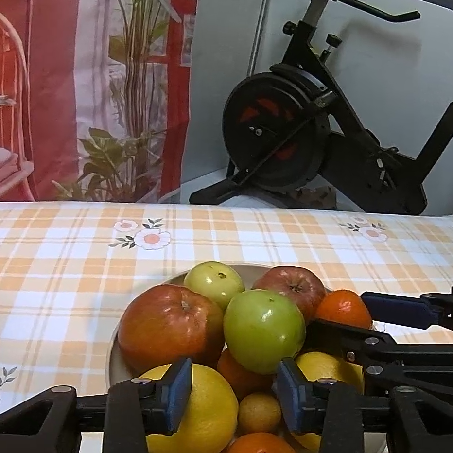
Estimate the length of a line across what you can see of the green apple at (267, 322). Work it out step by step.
Real span ≈ 4.5 cm
Edge pixels: (231, 353), (293, 302)
Span in the image = √((293 - 231)² + (353 - 302)²) = 80 px
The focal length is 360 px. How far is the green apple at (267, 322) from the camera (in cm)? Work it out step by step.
Depth = focal length × real span / span in the image = 360 × 4.5 / 80 = 20.2 cm
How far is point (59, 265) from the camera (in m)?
0.320
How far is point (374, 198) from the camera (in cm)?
119.5
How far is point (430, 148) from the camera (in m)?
0.948
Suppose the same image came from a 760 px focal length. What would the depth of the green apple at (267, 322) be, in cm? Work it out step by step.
Depth = focal length × real span / span in the image = 760 × 4.5 / 80 = 42.8 cm
